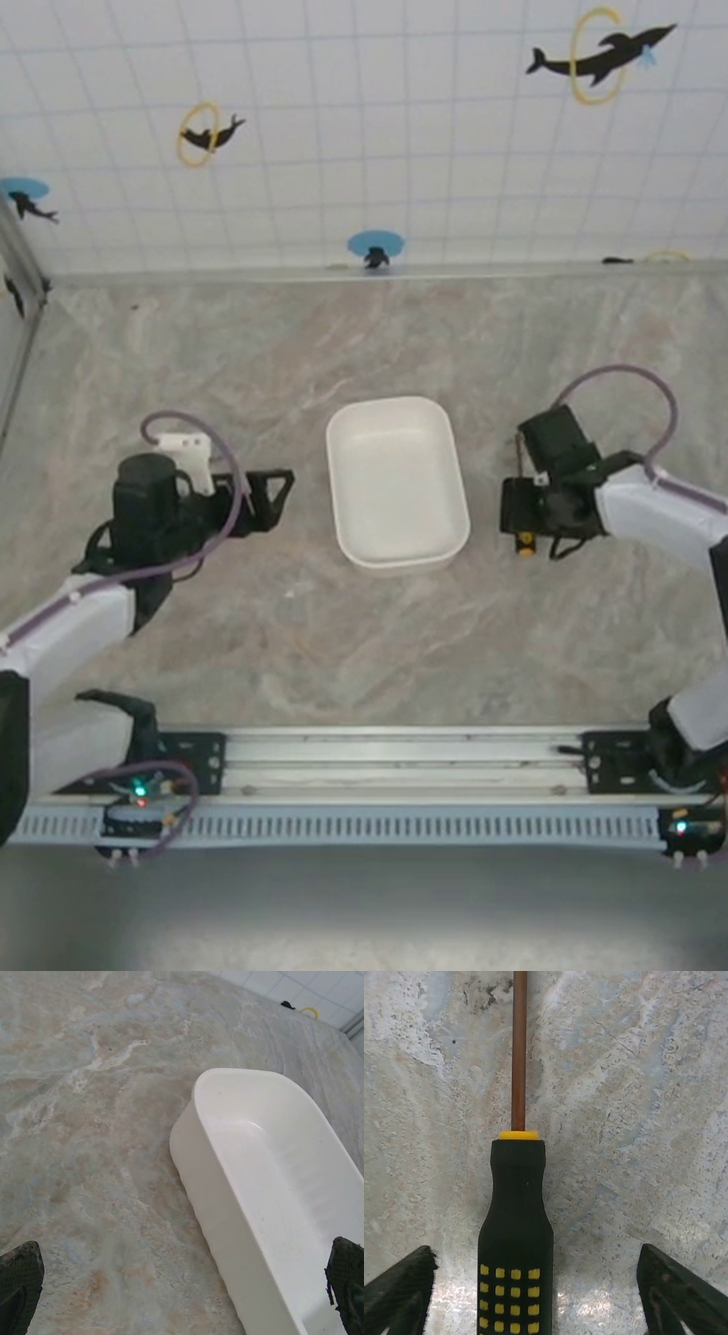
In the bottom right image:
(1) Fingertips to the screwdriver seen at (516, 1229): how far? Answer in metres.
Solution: 0.013
